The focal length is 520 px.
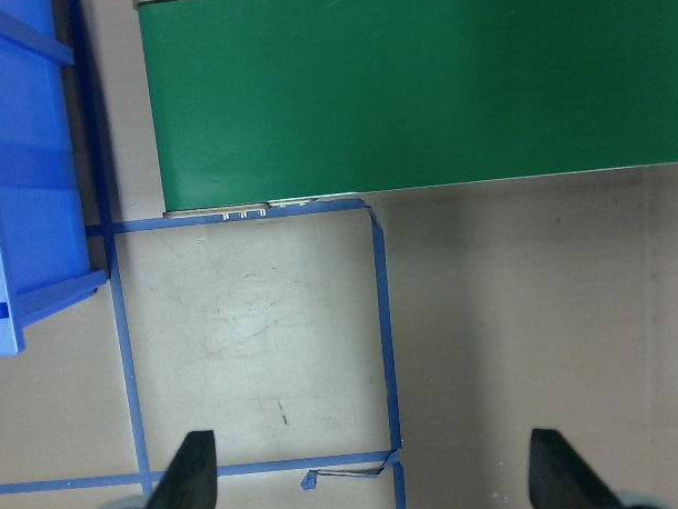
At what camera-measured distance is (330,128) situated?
383 millimetres

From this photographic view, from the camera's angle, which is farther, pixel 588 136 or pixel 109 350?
pixel 109 350

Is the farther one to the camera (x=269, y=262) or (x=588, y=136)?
(x=269, y=262)

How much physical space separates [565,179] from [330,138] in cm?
21.7

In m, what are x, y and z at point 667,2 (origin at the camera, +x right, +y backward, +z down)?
(0.239, -0.373, -0.183)

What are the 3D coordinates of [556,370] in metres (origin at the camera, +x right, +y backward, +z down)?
(0.200, -0.475, 0.107)

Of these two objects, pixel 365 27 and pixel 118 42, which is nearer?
pixel 365 27

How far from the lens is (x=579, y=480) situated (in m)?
0.117

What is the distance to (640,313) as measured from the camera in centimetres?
46.9

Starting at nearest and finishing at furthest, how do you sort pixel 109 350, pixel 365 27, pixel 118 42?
1. pixel 365 27
2. pixel 118 42
3. pixel 109 350

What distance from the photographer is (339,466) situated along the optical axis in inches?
19.15

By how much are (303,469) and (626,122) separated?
403mm

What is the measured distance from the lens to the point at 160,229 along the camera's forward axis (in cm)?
45.9

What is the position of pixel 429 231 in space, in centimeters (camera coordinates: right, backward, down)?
(8.1, -45.9, -2.0)

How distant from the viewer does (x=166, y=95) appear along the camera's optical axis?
14.93 inches

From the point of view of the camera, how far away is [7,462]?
485mm

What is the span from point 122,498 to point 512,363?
0.390m

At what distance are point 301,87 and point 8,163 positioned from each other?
0.210 m

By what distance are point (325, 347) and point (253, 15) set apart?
0.922ft

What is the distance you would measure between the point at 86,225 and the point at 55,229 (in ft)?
0.170

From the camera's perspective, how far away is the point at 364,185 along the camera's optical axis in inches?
15.24

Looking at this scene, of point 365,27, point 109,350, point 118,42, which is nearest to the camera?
point 365,27

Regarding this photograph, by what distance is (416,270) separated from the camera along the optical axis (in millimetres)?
464
